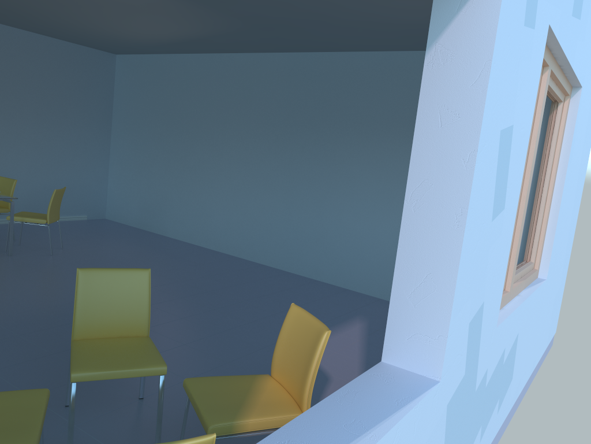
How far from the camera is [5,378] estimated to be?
8.92 feet

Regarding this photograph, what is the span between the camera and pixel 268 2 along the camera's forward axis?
4.05 metres

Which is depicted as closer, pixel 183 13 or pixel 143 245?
pixel 183 13

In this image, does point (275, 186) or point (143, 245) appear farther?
point (143, 245)

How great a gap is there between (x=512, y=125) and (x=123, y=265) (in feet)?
14.5

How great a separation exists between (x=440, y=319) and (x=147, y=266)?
4.33 meters

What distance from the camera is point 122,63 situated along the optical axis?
7614 millimetres

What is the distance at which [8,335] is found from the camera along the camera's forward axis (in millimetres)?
3268

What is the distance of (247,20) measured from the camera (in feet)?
15.4

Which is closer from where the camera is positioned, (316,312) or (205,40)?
(316,312)

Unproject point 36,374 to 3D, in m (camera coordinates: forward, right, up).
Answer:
(2.81, -1.42, -0.83)

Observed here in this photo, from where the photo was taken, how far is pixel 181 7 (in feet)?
14.8

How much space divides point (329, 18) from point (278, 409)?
3.38 m

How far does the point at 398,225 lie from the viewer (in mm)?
5082

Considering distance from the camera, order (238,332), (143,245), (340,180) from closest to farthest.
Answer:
1. (238,332)
2. (340,180)
3. (143,245)

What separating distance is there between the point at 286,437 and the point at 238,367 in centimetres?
209

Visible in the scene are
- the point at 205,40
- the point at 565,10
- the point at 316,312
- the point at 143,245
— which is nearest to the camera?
the point at 565,10

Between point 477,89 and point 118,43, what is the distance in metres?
6.28

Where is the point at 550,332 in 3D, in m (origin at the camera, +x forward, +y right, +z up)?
(4.28, 2.13, -0.92)

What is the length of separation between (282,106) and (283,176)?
2.68 feet

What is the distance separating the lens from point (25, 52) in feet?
21.6

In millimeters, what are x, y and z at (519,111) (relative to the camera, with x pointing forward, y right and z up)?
(1856, 811, 399)

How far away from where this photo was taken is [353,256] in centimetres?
536
